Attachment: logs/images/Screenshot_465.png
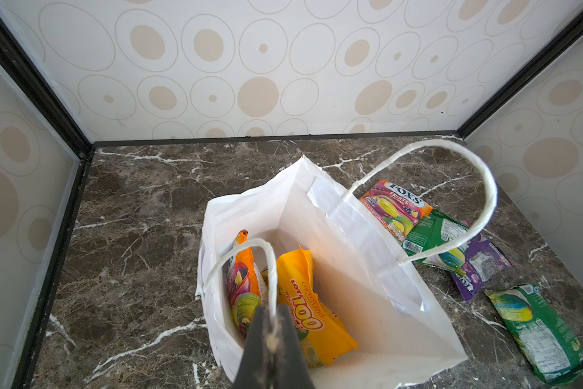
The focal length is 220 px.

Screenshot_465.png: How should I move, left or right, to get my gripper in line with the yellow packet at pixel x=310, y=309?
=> right
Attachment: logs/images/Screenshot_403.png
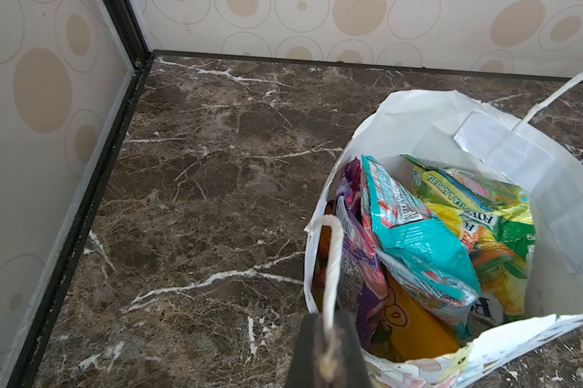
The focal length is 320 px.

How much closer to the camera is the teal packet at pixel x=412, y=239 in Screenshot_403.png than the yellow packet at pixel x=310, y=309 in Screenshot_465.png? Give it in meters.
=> 0.052 meters
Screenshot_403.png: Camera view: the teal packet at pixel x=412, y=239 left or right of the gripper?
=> right
